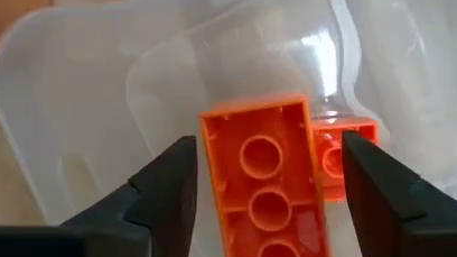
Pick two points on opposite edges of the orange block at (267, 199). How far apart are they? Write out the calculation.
True span: about 3.3 cm
Opposite edges: (217, 207), (320, 191)
Span in pixels = sqrt((320 - 217)^2 + (207 - 191)^2) = 104 px
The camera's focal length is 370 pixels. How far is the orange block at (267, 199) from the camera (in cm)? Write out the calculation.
Distance from the camera = focal length * true span / span in pixels = 370 * 3.3 / 104 = 11.7 cm
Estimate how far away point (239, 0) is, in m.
0.176
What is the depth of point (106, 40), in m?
0.184
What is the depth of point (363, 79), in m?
0.170
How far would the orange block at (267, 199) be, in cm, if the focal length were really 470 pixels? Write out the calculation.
Distance from the camera = focal length * true span / span in pixels = 470 * 3.3 / 104 = 14.9 cm
